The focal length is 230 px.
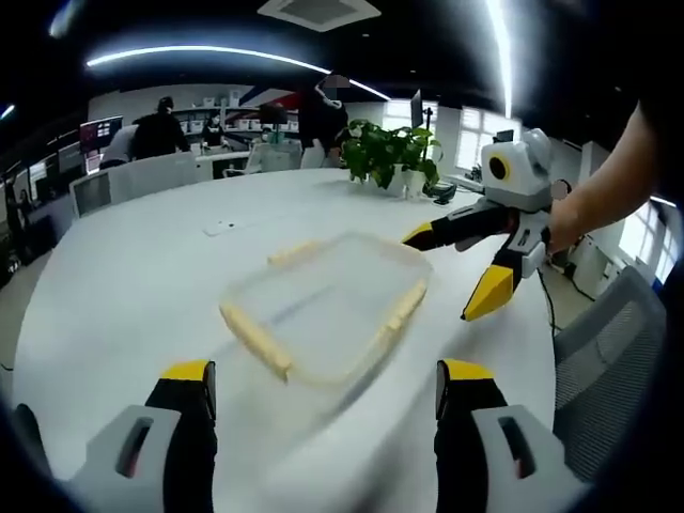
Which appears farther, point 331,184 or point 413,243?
point 331,184

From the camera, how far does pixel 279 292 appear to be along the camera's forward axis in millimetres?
261

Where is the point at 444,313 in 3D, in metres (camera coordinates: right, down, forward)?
(0.133, 0.068, 0.251)

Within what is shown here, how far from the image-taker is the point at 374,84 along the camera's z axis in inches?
172.34

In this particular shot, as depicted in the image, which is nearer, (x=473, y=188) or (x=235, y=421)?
(x=235, y=421)

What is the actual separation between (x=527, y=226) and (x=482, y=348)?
5.49 inches

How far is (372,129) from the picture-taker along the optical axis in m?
0.68

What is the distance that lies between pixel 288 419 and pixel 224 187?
818mm

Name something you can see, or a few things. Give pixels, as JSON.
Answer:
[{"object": "clear rectangular plastic food container", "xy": [326, 308]}, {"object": "desk", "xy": [128, 278]}]

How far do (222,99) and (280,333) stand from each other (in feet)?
17.25

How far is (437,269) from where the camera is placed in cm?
34.8

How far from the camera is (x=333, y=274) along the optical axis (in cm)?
30.6

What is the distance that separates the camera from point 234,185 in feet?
2.59

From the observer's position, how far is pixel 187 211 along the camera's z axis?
501mm

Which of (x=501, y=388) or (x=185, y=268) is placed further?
(x=185, y=268)

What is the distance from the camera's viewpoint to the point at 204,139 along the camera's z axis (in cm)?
336.0

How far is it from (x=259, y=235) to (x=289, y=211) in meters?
0.16

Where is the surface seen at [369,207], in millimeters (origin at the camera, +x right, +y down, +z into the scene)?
(93, -141, 624)
